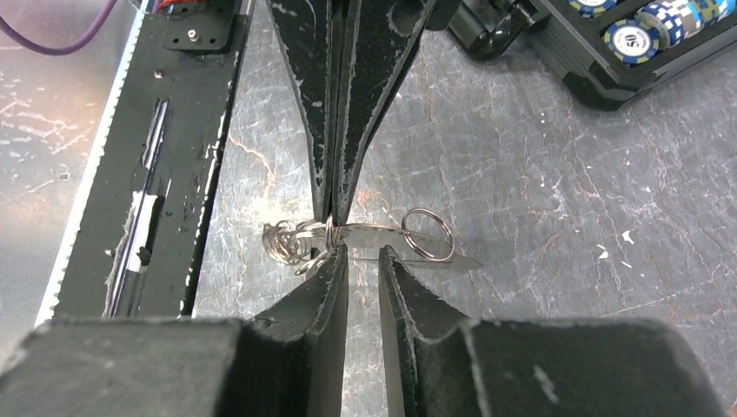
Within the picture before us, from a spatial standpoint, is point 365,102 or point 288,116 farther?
point 288,116

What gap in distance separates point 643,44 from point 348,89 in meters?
0.304

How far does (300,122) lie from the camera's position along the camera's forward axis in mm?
353

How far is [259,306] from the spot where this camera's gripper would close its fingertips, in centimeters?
18.9

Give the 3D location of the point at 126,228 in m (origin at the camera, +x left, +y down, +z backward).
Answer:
(0.212, 0.016, -0.330)

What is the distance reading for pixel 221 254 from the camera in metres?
0.321

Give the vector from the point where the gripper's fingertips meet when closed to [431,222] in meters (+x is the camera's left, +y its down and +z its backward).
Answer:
(-0.056, -0.006, -0.164)

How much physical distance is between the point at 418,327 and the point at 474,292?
9.44 inches

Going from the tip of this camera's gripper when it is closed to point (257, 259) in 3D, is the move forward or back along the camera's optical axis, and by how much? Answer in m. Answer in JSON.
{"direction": "forward", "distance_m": 0.168}

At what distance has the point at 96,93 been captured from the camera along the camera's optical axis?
1.247 feet

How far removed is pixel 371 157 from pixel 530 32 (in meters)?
0.169

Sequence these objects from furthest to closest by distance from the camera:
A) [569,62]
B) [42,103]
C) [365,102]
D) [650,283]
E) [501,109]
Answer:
[42,103], [501,109], [569,62], [650,283], [365,102]

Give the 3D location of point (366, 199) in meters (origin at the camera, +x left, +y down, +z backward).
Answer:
(0.000, -0.009, -0.325)

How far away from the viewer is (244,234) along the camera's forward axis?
1.067 feet

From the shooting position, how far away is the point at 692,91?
329 mm

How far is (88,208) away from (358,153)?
1.113ft

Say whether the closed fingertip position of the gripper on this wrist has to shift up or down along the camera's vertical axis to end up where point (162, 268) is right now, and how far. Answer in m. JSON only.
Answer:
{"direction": "down", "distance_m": 0.033}

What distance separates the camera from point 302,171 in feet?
1.109

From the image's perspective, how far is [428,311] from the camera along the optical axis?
8.2cm

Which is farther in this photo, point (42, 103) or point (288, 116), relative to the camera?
point (42, 103)

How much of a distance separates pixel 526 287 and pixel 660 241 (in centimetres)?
11.3

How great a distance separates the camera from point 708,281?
0.927 ft

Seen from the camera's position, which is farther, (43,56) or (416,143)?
(43,56)

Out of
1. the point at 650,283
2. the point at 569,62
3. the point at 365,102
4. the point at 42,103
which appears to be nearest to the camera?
the point at 365,102

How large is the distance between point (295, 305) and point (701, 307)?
331 mm

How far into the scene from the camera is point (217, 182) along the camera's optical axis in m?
0.343

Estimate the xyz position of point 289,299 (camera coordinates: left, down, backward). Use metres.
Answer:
(0.019, 0.022, -0.092)
